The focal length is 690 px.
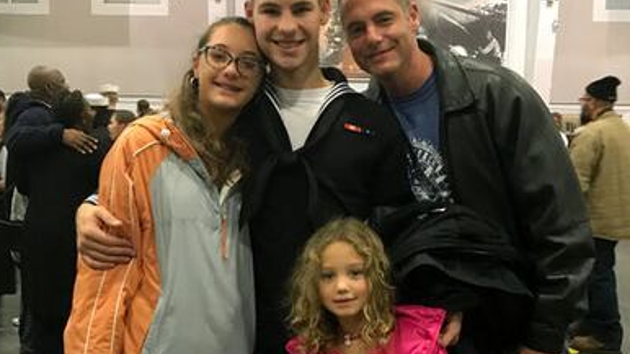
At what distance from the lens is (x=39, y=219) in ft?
13.1

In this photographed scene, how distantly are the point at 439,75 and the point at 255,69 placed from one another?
0.47m

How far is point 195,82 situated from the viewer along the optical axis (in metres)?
1.64

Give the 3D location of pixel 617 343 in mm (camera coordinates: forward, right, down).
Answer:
(4769, 2099, 1154)

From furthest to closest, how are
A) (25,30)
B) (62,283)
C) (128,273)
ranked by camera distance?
(25,30)
(62,283)
(128,273)

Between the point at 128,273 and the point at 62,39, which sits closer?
the point at 128,273

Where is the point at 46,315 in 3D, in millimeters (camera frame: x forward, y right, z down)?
(4031, -1577, 815)

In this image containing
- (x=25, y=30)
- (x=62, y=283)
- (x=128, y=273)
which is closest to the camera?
(x=128, y=273)

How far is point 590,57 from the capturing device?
822 cm

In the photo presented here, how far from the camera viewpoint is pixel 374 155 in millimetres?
1641

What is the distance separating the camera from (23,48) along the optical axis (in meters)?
7.93

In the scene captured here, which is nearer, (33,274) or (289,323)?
(289,323)

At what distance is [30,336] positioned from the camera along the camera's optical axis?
4.42 m

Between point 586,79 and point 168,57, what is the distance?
4880 mm

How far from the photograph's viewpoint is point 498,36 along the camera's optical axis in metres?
7.59

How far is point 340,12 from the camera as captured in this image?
1.73 m

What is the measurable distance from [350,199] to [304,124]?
0.70ft

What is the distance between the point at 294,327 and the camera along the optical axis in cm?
159

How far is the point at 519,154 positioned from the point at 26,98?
12.8ft

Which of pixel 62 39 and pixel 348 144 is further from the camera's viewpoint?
pixel 62 39

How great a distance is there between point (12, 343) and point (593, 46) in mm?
6874

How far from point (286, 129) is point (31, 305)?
3.06 meters

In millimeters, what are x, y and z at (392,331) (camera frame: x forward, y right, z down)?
(1598, 180, 360)
